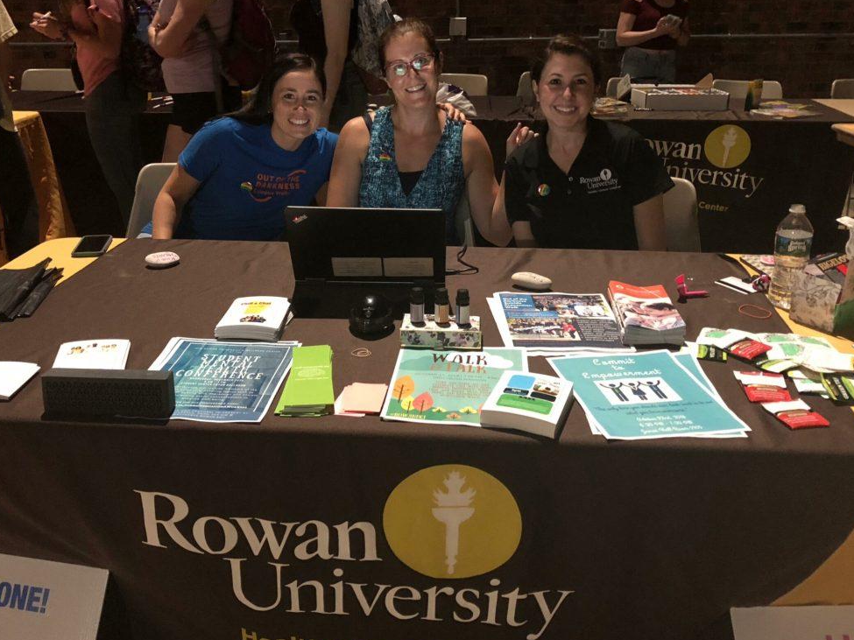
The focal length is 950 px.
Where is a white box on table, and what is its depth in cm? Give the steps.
Location: (679, 98)
Endpoints: (630, 96), (728, 99)
Span in pixels = sqrt((728 - 630)^2 + (99 - 96)^2) = 98 px
True span: about 39.8 cm
Distance = focal length * true span / span in pixels = 950 * 39.8 / 98 = 385.8 cm
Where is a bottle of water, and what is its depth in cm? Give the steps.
Location: (790, 255)
Endpoints: (779, 306), (801, 204)
Span in pixels = sqrt((801 - 779)^2 + (306 - 204)^2) = 104 px
True span: about 22.0 cm
Distance = focal length * true span / span in pixels = 950 * 22.0 / 104 = 201.0 cm
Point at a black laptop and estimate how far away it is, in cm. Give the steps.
Location: (361, 256)
Endpoints: (293, 266), (443, 245)
Span in pixels = sqrt((443 - 293)^2 + (266 - 245)^2) = 151 px
True span: about 31.6 cm
Distance = focal length * true span / span in pixels = 950 * 31.6 / 151 = 198.8 cm
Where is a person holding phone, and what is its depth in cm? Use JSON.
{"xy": [97, 40], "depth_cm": 335.4}
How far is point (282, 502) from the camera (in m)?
1.633
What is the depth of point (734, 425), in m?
1.572
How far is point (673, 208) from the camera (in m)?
2.529
